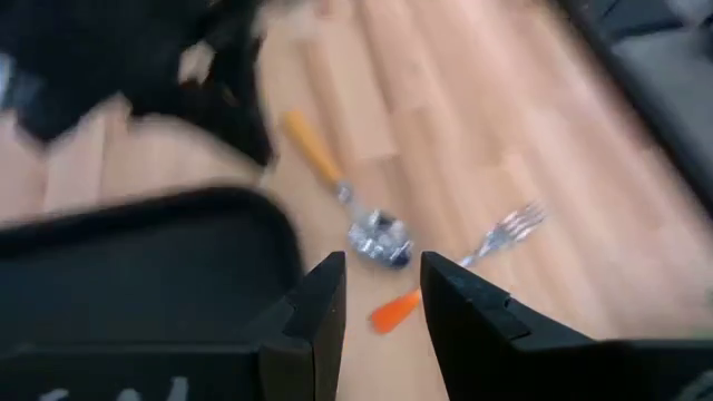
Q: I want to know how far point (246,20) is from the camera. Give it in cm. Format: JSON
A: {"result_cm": 18.1}
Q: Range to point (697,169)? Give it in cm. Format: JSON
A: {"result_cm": 32.9}
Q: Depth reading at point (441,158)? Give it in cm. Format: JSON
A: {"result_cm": 34.3}
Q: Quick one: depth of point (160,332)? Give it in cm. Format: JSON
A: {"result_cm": 26.6}
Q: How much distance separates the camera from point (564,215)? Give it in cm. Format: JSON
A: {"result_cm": 32.0}
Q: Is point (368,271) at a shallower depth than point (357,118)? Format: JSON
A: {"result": true}
